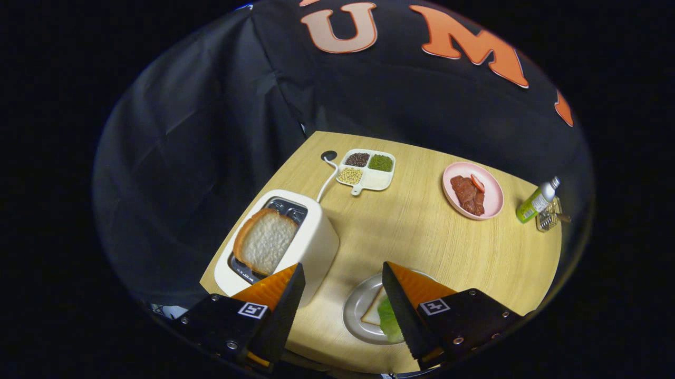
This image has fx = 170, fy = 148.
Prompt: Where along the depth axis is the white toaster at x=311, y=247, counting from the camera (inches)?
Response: Around 8.5 inches

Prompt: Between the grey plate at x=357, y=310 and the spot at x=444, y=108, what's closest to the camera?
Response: The grey plate at x=357, y=310

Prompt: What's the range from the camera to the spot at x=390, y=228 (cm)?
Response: Around 37.7 centimetres

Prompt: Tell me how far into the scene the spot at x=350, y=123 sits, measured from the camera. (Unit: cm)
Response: Around 74.6 centimetres

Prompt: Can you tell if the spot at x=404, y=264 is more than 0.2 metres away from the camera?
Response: Yes

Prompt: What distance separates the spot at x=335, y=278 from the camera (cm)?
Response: Around 31.9 centimetres

